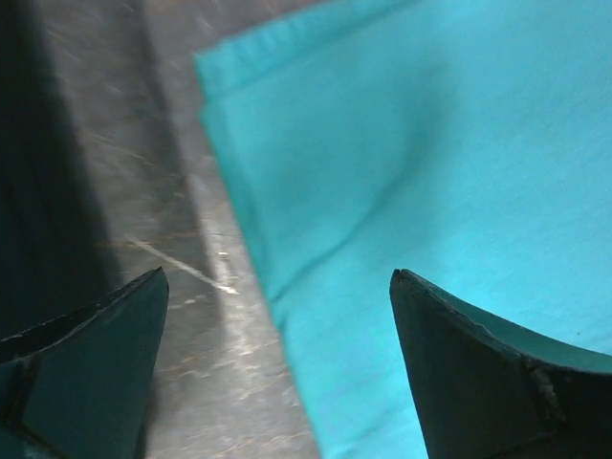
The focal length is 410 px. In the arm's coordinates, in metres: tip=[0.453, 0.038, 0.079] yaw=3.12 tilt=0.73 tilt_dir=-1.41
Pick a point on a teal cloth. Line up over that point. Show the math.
Teal cloth: at (471, 154)
Where the gripper would land: (300, 241)
Gap right in the image ~ 0.080 m
Gap up in the image ~ 0.044 m
Image right, in the arm's axes = (cos(yaw), sin(yaw)) = (cos(3.12), sin(3.12)) = (-1.000, 0.022)
Image up, in the arm's axes = (-sin(yaw), cos(yaw)) = (-0.022, -1.000)
Move = gap right * image right + gap up * image up = 0.080 * (-1.000, 0.022) + 0.044 * (-0.022, -1.000) = (-0.081, -0.042) m
Target = tip + move = (0.453, 0.038) + (-0.081, -0.042) = (0.372, -0.004) m
Distance to move = sqrt((-0.081)**2 + (-0.042)**2) = 0.091 m
Lined up to begin with (within 0.02 m)? 0.091 >= 0.02, so no
